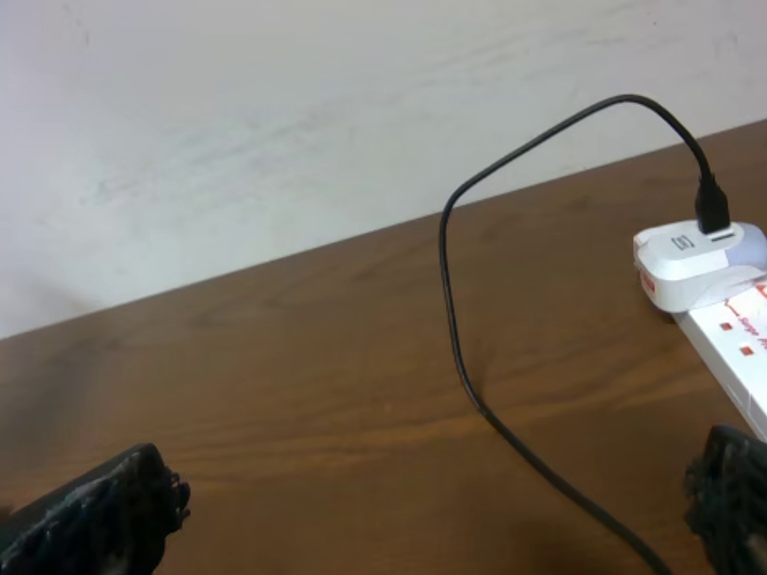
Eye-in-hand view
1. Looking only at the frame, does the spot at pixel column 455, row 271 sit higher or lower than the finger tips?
Higher.
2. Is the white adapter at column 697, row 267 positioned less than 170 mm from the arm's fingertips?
No.
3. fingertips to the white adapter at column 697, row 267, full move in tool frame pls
157 mm to the right, 42 mm down, 209 mm forward.
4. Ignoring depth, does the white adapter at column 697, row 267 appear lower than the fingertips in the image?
No.
